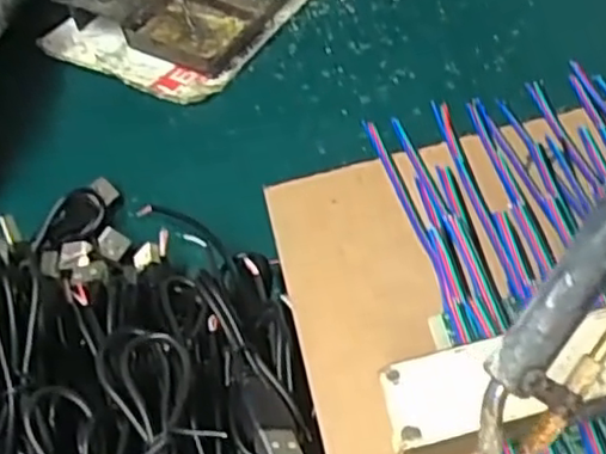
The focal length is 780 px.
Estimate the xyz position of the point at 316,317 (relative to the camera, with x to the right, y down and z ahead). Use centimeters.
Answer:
(0.5, 3.3, 28.5)

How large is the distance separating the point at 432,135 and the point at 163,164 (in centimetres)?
13.5

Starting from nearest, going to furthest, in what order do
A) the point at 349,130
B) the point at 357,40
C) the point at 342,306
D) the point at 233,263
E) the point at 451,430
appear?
1. the point at 451,430
2. the point at 342,306
3. the point at 233,263
4. the point at 349,130
5. the point at 357,40

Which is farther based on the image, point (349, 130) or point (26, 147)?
point (26, 147)

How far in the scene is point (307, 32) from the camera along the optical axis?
44.0 cm

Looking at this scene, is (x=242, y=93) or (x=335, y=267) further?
(x=242, y=93)

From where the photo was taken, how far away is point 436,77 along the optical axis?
15.89 inches

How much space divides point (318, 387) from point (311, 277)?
0.046 metres

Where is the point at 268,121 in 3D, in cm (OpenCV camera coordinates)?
(-1.8, -5.5, 39.9)

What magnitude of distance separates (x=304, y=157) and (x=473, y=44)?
0.384 feet

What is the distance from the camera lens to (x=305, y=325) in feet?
0.928

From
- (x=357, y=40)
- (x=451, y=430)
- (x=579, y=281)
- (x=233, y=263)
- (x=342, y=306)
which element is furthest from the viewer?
(x=357, y=40)

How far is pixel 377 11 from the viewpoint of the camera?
1.466 ft

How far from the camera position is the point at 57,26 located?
462mm

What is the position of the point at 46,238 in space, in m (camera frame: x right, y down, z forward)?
(-0.113, 0.005, 0.350)

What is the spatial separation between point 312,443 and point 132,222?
15.9 centimetres

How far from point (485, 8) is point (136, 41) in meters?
0.198

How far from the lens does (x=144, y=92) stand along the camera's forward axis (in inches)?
16.70

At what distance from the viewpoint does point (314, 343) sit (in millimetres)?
278

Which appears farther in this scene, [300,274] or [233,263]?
[233,263]

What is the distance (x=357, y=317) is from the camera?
0.928 feet

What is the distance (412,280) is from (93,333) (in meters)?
0.113

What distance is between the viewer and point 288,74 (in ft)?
1.380
